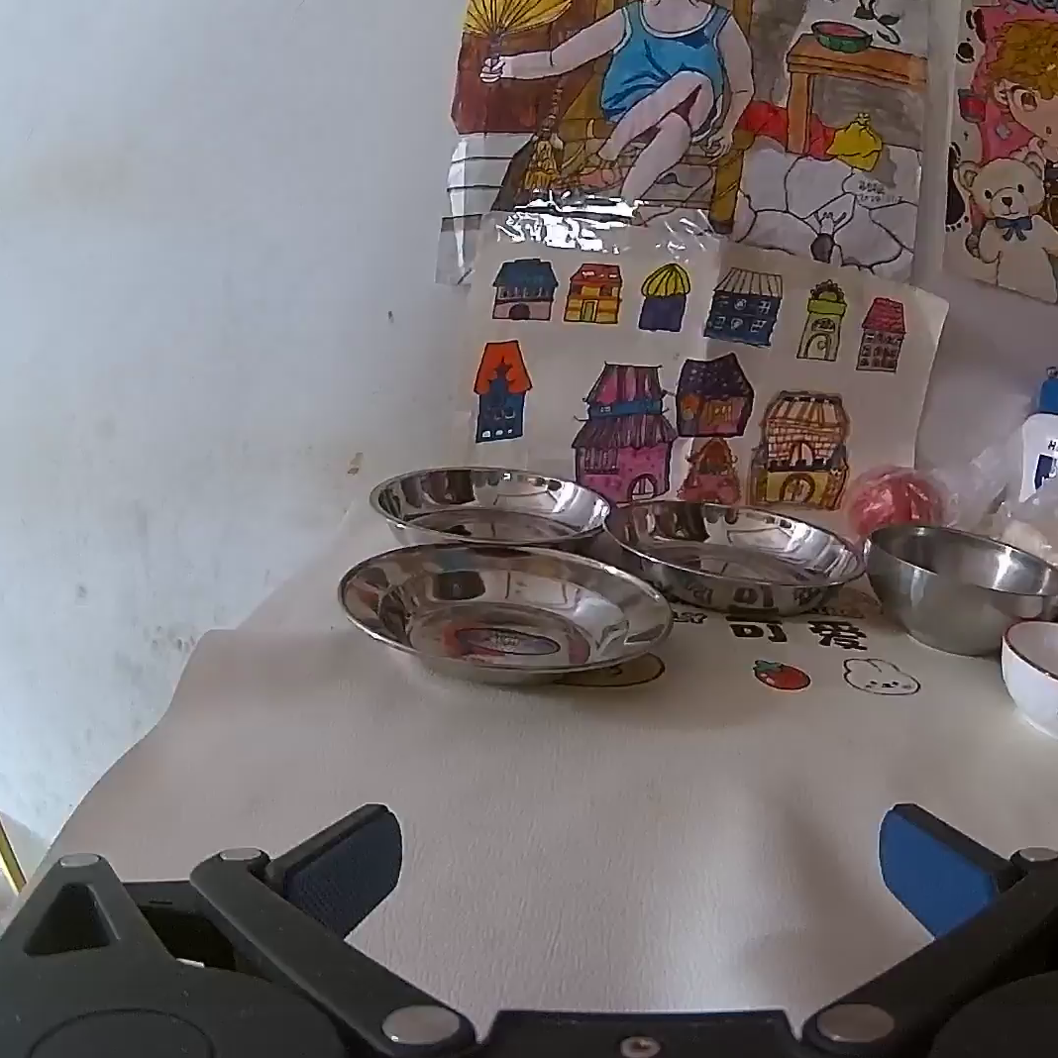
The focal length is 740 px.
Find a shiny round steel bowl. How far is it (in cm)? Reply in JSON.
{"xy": [508, 506], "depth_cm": 48.8}
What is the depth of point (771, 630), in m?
0.401
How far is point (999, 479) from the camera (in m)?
0.533
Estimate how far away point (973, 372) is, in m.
0.555
